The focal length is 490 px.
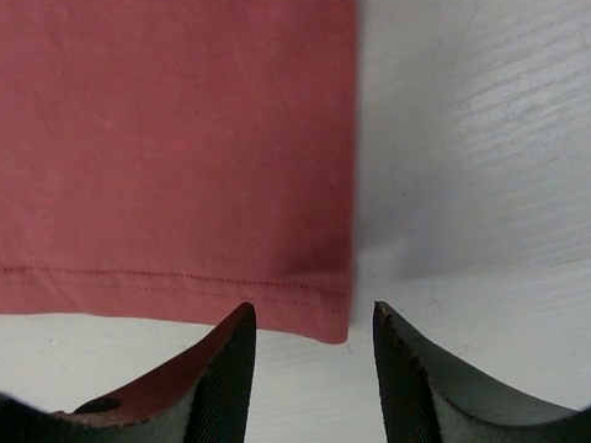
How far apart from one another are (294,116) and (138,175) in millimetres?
54

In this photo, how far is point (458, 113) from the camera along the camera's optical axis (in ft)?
0.418

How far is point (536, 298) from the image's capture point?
0.494 feet

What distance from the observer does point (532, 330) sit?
15.7 centimetres

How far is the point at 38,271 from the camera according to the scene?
0.594 ft

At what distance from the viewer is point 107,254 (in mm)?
172

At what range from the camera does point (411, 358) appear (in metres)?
0.097

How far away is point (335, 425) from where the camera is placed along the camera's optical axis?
19.6 centimetres

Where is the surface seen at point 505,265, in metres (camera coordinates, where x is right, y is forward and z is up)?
(0.065, 0.147, -0.014)

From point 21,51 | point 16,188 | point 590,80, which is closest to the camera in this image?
point 590,80

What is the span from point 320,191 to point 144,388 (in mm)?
79

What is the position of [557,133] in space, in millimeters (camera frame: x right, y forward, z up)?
(69, 125, 23)

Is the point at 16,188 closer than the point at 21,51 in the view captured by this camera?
No

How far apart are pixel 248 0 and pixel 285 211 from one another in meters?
0.059

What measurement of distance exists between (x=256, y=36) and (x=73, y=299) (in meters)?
0.121

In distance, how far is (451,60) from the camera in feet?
0.400

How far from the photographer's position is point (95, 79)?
0.463 ft

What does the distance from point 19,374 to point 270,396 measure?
0.114m

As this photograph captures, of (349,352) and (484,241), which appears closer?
(484,241)

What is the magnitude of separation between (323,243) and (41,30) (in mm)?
99

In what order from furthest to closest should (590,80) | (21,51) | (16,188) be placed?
(16,188), (21,51), (590,80)

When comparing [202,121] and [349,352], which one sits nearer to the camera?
[202,121]

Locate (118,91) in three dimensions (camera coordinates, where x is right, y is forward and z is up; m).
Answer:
(-0.050, 0.142, 0.037)
